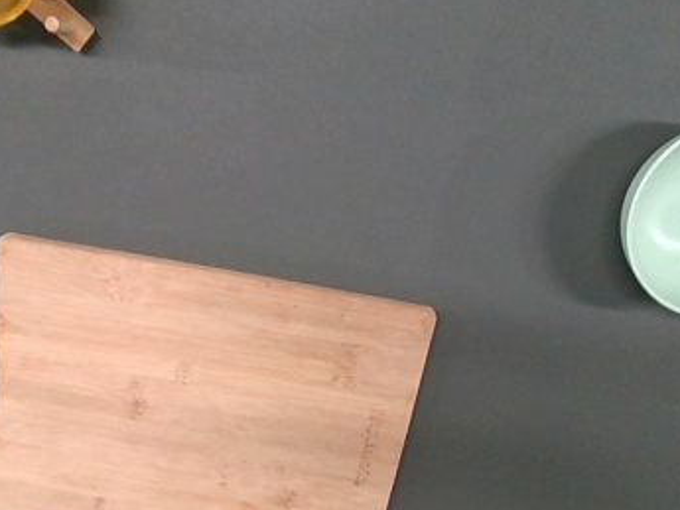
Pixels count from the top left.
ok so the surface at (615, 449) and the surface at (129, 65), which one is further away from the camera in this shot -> The surface at (615, 449)
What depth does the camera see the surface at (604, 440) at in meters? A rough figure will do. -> About 0.62 m
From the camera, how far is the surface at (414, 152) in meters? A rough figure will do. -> About 0.56 m
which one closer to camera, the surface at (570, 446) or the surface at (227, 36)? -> The surface at (227, 36)
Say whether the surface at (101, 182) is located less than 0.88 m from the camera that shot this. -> Yes
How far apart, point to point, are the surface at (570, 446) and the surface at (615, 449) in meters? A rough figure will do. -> About 0.04 m
